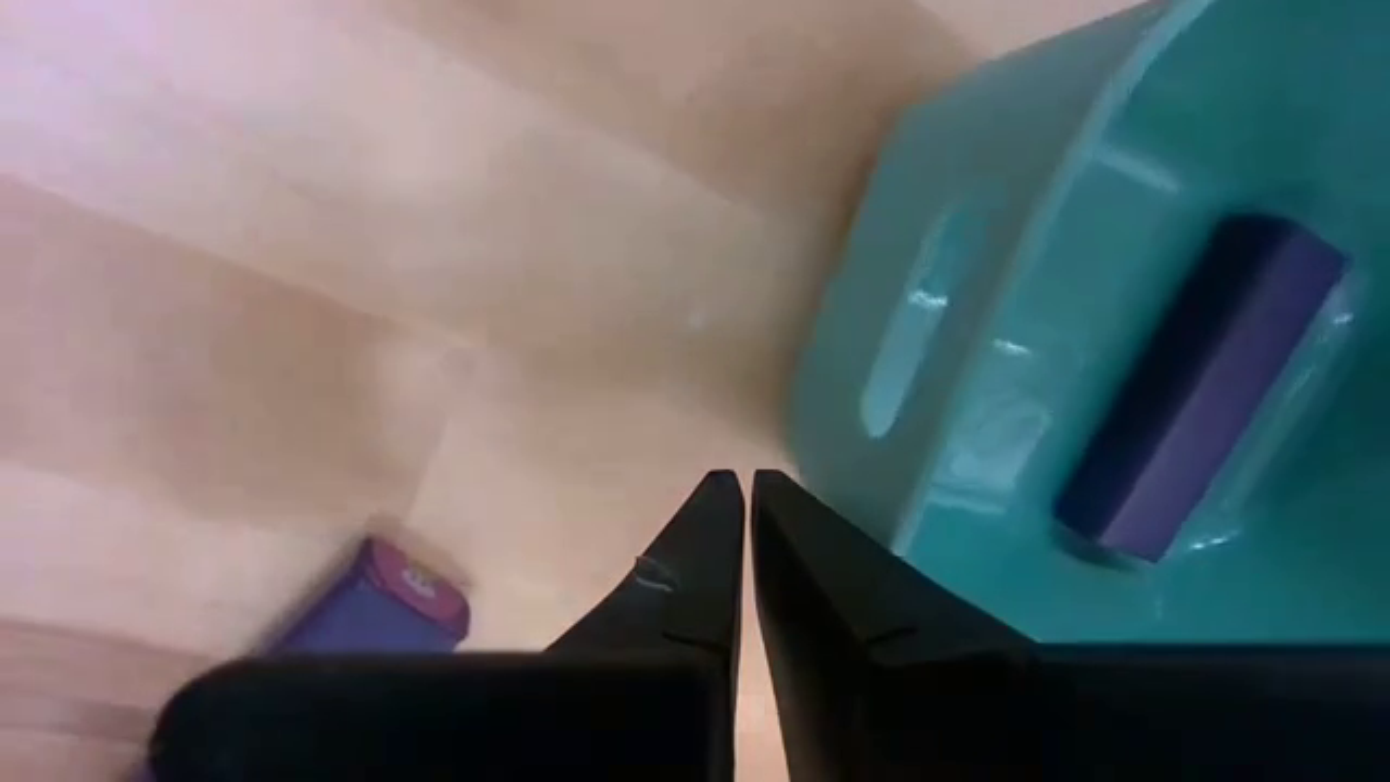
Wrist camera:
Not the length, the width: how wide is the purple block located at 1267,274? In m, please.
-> 0.028 metres
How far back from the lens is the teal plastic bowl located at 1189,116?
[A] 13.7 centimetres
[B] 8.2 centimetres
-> [A] 13.7 centimetres
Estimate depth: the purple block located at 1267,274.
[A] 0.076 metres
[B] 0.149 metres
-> [B] 0.149 metres
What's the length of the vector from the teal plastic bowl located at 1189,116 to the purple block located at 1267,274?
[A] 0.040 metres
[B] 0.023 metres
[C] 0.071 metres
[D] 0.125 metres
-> [A] 0.040 metres
